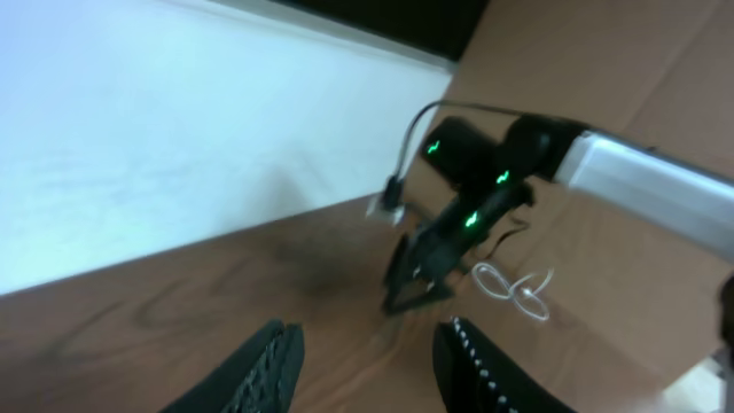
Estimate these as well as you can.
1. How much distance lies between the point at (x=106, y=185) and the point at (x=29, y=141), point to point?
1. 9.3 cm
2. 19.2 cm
1
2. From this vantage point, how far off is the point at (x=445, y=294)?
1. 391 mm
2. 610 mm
1
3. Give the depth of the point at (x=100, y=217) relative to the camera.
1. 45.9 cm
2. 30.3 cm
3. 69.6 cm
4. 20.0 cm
1
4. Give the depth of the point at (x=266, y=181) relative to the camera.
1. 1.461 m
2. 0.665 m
2
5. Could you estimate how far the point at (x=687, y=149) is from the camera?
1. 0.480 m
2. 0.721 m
2
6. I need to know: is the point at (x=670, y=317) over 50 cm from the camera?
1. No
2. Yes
2
